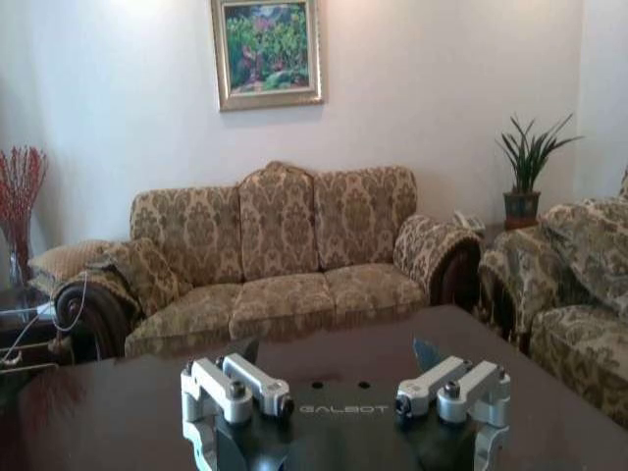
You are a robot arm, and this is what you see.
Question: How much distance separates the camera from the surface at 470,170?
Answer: 2740mm

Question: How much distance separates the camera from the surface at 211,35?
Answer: 2386mm

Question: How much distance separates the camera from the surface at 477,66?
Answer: 2649mm

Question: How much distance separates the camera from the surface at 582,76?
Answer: 2737mm

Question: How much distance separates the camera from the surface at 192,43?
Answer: 2400mm

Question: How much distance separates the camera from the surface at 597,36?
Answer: 2601mm

